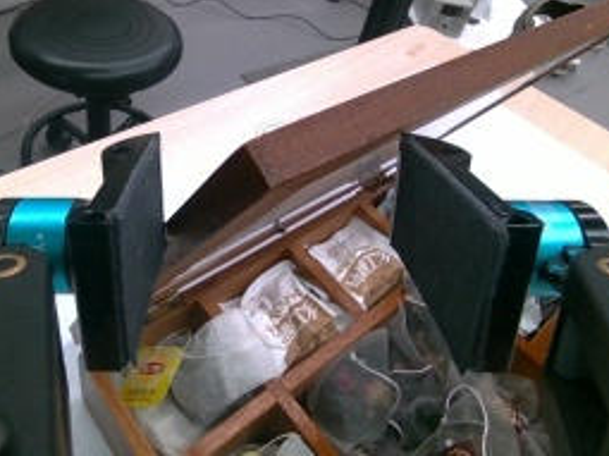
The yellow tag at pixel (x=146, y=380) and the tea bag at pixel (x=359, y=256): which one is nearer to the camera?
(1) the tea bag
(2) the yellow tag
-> 2
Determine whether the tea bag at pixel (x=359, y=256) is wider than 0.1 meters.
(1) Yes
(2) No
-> 2
